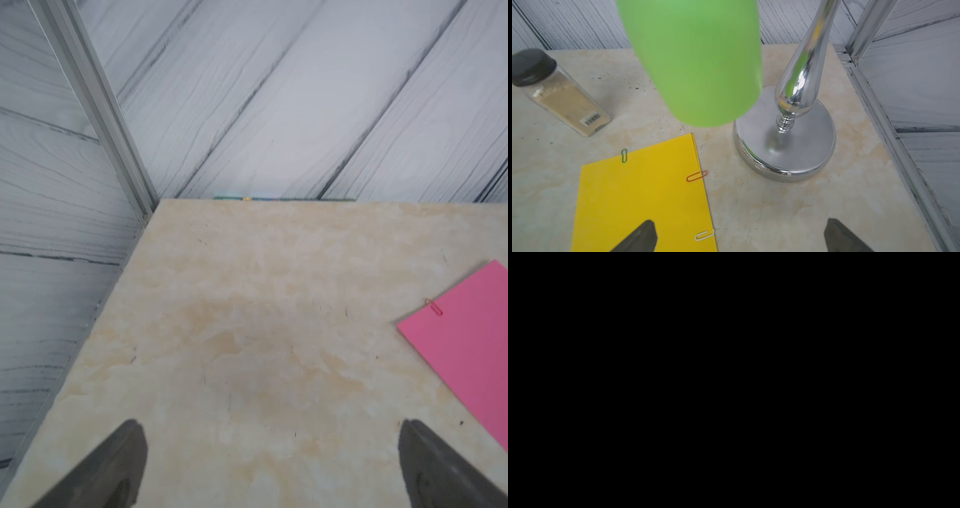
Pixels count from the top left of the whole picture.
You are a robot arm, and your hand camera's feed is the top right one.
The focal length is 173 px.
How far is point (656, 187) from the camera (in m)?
0.212
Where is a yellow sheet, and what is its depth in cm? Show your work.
Pixel: (637, 200)
Edges: (577, 201), (707, 201)
Span in pixels = 707 - 577 = 130 px
True span ≈ 15.2 cm
Distance = focal length * true span / span in pixels = 173 * 15.2 / 130 = 20.2 cm
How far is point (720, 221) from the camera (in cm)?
19.6
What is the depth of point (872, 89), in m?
0.338
